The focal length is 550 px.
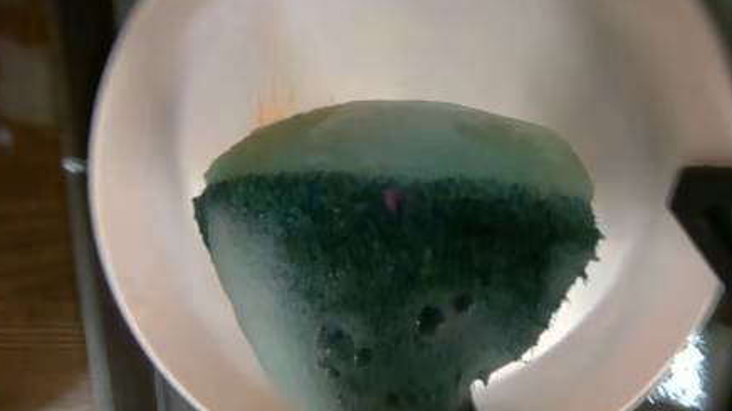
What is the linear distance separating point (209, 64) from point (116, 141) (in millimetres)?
35

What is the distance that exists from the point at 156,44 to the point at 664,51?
15.2 cm

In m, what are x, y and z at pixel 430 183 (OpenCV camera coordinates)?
(0.009, -0.003, 0.074)

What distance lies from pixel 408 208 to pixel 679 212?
0.128 metres

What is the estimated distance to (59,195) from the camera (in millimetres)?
182

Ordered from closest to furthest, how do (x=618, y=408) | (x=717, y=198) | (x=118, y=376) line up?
(x=717, y=198) < (x=618, y=408) < (x=118, y=376)

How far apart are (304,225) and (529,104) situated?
113 mm

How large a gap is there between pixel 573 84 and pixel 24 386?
21.2cm

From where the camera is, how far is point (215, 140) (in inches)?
6.79

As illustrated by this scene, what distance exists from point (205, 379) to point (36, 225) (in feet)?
0.247

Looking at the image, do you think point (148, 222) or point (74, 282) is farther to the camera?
point (74, 282)

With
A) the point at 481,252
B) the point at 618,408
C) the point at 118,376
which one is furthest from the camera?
the point at 118,376

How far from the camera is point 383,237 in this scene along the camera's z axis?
74 mm

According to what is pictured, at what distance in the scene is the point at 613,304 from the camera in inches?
7.11

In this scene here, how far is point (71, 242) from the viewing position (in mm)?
186

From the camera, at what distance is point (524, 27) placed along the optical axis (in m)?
0.161

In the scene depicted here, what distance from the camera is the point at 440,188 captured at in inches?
2.94

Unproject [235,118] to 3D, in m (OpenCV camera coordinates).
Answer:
(-0.040, -0.027, 0.171)

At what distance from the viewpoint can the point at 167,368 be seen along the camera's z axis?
16.9 cm

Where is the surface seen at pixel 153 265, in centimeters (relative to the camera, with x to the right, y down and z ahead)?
(-6.3, 1.8, 16.9)

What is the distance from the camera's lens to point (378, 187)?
7.4 centimetres

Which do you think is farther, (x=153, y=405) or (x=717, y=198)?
(x=153, y=405)

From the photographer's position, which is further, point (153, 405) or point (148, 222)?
point (153, 405)
